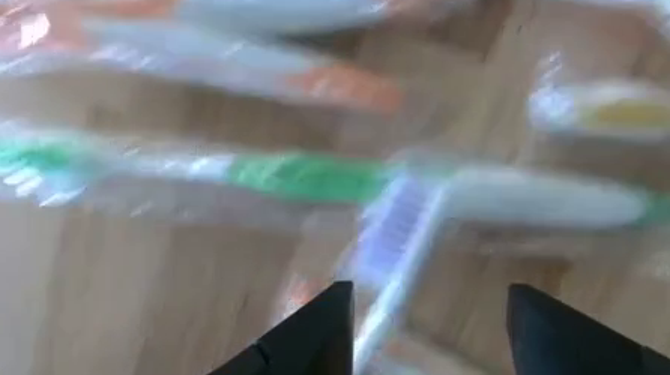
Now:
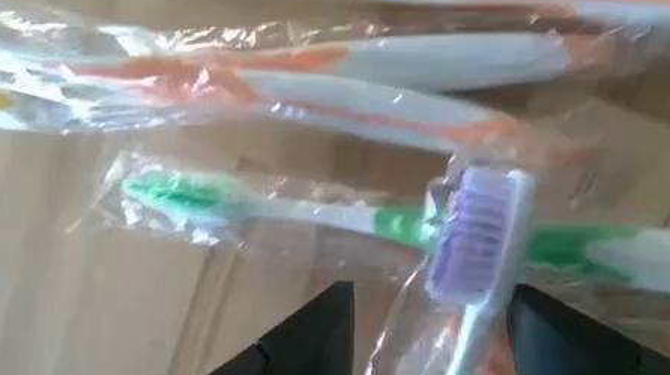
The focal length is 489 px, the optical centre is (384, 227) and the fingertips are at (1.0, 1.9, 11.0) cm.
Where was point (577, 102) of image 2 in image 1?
[397, 45]
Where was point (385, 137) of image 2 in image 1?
[230, 84]
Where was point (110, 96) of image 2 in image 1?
out of view
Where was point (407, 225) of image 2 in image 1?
[259, 174]
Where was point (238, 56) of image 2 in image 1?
out of view
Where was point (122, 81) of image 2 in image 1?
out of view
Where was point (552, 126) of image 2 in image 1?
[377, 68]
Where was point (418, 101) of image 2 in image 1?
[259, 48]
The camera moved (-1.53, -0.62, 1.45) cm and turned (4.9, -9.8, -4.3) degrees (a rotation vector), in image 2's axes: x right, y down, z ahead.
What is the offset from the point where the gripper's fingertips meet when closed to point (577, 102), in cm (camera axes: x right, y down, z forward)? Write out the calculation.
Match in image 1: (397, 45)
Lens distortion: small
Without the rotation = (397, 45) rotated by (-4.9, 9.8, 4.3) degrees = (492, 93)
Disparity in x = 492 - 577 = -85 px
Pixels from centre = 492 - 384 = 108 px
Depth = (focal length * move right - pixels from centre * move ahead) / disparity = (489 * (-1.53) - 108 * 1.45) / (-85) = (-748.17 - 156.6) / (-85) = -904.77 / (-85) = 10.6 cm
Right of the camera = (x - centre x) * depth / focal length = (577 - 384) * 10.6 / 489 = 4.2 cm
Down from the camera = (y - centre y) * depth / focal length = (102 - 227) * 10.6 / 489 = -2.7 cm
Offset = (right, down, depth) - fingertips = (4.2, -2.7, 10.6) - (1.0, 1.9, 11.0) = (3.2, -4.6, -0.4) cm
If I closed now, would that point be between the fingertips? no
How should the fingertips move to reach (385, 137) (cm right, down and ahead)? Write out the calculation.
Match in image 1: (230, 84)
Lens distortion: small
Without the rotation = (230, 84) rotated by (-4.9, 9.8, 4.3) degrees = (329, 125)
Disparity in x = 329 - 385 = -56 px
Pixels from centre = 329 - 384 = -55 px
Depth = (focal length * move right - pixels from centre * move ahead) / disparity = (489 * (-1.53) - (-55) * 1.45) / (-56) = (-748.17 - (-79.75)) / (-56) = -668.42 / (-56) = 11.9 cm
Right of the camera = (x - centre x) * depth / focal length = (385 - 384) * 11.9 / 489 = 0.0 cm
Down from the camera = (y - centre y) * depth / focal length = (137 - 227) * 11.9 / 489 = -2.2 cm
Offset = (right, down, depth) - fingertips = (0.0, -2.2, 11.9) - (1.0, 1.9, 11.0) = (-1.0, -4.1, 0.9) cm
If I closed now, would that point be between the fingertips? no
